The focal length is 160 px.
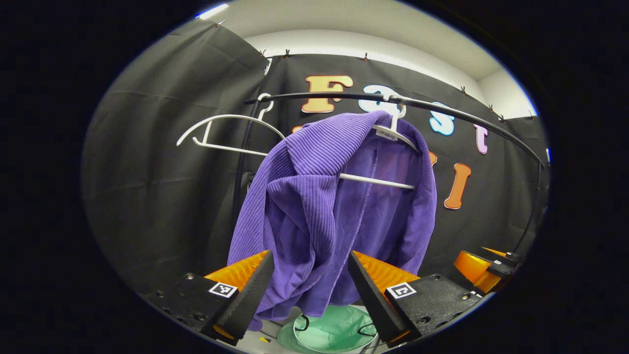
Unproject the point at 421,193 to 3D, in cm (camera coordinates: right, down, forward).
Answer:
(20.7, 3.0, 24.9)

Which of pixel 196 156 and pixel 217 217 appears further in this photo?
pixel 217 217

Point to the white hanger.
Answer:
(376, 181)

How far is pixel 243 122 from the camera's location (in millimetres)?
740

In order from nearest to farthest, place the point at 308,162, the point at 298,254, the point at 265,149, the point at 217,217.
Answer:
1. the point at 308,162
2. the point at 298,254
3. the point at 217,217
4. the point at 265,149

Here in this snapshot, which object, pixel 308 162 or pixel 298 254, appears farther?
pixel 298 254

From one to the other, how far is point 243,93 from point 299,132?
2.662ft

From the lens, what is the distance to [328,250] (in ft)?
0.578

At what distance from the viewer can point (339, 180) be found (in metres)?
0.233

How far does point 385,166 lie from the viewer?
0.864ft

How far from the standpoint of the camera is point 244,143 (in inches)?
14.90

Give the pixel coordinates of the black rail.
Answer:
(442, 110)

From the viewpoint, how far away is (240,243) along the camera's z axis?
16.4cm

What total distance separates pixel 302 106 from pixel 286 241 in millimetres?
787

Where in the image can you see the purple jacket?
(334,216)

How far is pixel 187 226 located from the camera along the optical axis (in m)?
0.510

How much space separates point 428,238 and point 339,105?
0.760 meters

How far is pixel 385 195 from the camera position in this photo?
0.911 feet

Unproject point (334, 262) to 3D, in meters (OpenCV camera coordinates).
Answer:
(0.043, 0.195, 0.283)

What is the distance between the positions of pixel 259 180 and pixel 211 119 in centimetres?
20.9
